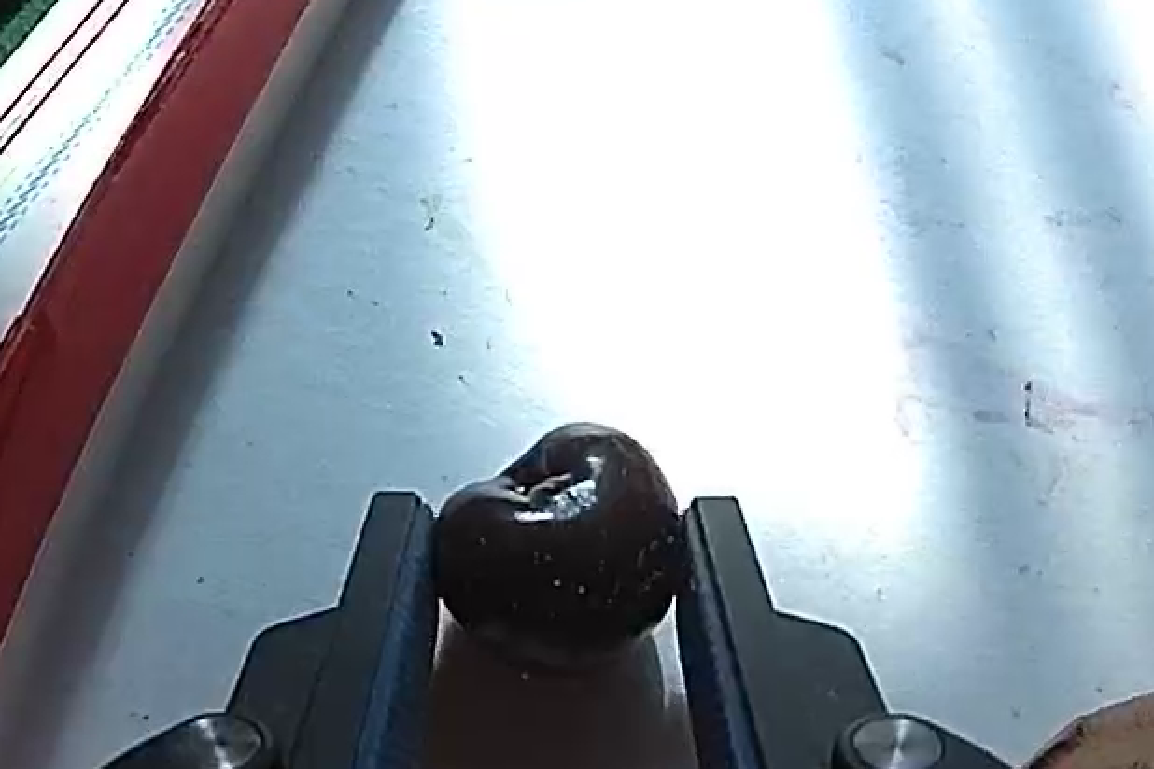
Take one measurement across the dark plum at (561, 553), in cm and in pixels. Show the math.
Actual size ≈ 2.4 cm
Opposite edges: (506, 466), (622, 647)
Size in pixels = √((622 − 506)² + (647 − 466)²) = 215 px
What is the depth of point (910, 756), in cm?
7.6
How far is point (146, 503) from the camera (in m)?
0.132
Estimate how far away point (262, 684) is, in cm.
8.8
